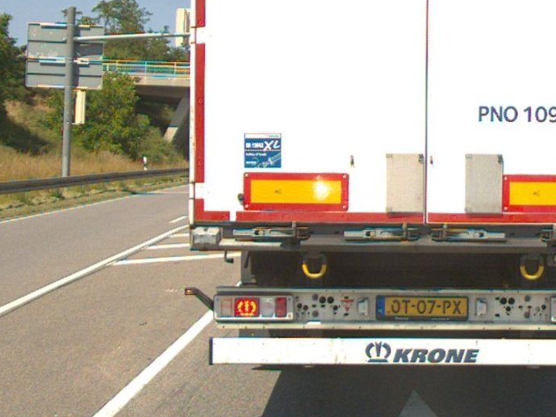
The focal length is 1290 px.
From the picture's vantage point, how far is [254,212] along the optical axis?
23.0 ft

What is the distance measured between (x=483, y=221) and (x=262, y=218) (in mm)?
1195

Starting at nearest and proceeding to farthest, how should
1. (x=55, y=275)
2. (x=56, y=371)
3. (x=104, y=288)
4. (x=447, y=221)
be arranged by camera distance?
(x=447, y=221)
(x=56, y=371)
(x=104, y=288)
(x=55, y=275)

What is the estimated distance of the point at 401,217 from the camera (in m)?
6.92

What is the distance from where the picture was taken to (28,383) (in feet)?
29.5

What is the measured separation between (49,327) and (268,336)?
3.09 m

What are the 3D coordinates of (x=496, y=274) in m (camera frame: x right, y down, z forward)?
(1.62, 0.47, 9.47)

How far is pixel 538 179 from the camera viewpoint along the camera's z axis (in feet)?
22.6

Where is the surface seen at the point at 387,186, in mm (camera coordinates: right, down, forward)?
(624, -123, 7352)

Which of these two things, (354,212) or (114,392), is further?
(114,392)

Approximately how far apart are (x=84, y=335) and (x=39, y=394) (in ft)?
8.54

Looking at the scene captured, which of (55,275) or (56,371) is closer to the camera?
(56,371)

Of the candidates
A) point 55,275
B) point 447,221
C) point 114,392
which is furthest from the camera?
point 55,275

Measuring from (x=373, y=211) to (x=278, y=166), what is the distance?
661mm

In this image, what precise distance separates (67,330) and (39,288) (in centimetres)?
369

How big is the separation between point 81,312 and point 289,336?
426 cm

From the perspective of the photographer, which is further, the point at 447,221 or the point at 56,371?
the point at 56,371

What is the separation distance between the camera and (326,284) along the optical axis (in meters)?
8.94

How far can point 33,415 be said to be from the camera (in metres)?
7.86

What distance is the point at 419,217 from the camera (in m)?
6.91

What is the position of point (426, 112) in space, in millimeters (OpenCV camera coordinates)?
(825, -505, 7109)

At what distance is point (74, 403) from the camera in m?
8.19

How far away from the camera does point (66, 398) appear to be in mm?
8456
